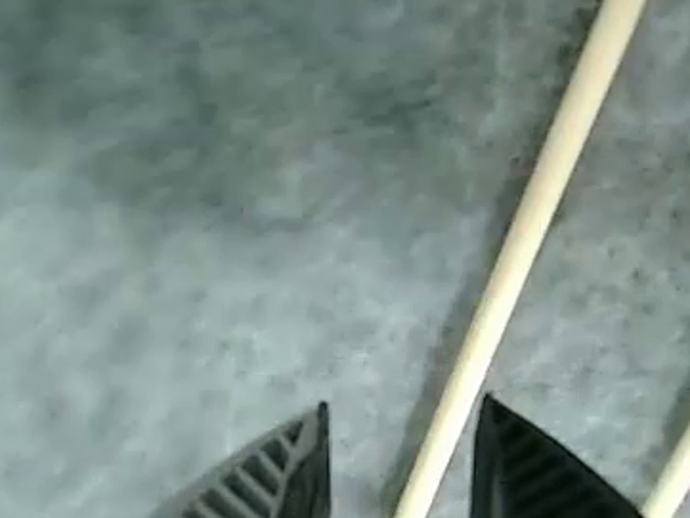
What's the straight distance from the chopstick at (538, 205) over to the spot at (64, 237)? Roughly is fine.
0.08 m
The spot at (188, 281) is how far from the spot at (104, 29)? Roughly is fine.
0.04 m
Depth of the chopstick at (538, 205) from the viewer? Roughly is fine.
0.14 m
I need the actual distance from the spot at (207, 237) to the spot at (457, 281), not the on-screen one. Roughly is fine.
0.04 m
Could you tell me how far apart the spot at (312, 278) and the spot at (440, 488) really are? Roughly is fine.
0.05 m
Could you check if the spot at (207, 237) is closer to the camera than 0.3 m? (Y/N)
Y
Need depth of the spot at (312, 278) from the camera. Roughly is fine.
0.15 m
